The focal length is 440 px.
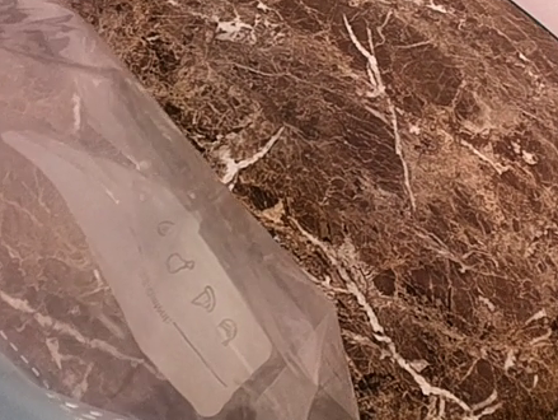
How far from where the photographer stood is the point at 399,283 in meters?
0.276

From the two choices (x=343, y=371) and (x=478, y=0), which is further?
(x=478, y=0)

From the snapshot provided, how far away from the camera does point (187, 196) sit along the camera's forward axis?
0.880 feet

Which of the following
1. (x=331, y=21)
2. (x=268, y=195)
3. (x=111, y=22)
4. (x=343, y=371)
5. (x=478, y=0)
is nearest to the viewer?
(x=343, y=371)

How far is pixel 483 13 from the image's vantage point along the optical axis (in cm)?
36.7

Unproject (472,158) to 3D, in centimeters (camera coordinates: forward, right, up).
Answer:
(31.3, 14.9, 3.9)

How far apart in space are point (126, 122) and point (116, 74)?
0.143ft

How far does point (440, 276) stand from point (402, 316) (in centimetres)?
3.9

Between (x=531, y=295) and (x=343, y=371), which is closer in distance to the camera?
(x=343, y=371)

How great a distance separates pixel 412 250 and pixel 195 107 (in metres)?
0.178

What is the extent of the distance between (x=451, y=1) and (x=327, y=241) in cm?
27.0

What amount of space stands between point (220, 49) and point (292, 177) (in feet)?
0.377

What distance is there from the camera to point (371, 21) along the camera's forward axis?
1.114 feet

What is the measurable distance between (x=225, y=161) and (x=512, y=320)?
0.234 metres

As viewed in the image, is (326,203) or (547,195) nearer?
(326,203)

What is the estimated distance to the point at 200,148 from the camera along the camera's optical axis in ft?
0.933

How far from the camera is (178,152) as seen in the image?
280 mm

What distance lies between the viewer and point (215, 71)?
304 mm

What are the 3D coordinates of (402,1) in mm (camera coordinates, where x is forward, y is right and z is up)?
(353, 114, 186)

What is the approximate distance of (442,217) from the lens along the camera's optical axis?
295 mm

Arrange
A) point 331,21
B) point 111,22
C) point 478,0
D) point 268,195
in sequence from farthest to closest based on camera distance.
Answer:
point 478,0, point 331,21, point 111,22, point 268,195

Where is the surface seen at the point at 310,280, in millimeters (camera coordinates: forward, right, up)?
(268, 20, -44)

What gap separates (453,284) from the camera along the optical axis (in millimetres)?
281
